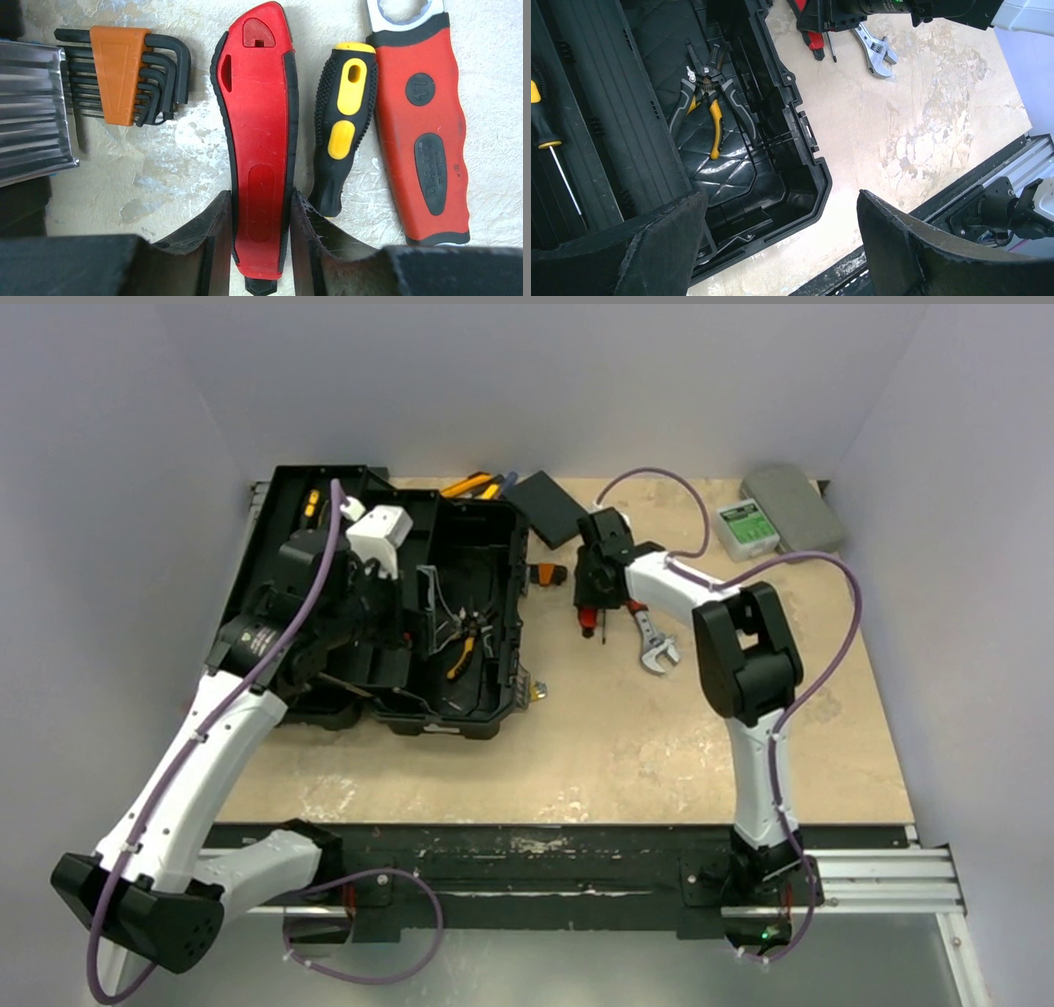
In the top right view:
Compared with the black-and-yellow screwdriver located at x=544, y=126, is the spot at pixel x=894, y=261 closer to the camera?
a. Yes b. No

a

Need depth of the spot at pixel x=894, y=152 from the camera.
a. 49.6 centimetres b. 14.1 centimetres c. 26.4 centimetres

a

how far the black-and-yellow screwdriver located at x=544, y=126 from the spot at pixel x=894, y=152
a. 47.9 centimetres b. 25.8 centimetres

a

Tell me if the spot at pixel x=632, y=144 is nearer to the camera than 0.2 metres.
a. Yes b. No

b

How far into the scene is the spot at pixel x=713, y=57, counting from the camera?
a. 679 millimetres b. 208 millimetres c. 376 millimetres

c

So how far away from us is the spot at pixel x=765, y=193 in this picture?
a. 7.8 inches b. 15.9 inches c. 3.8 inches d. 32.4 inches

b

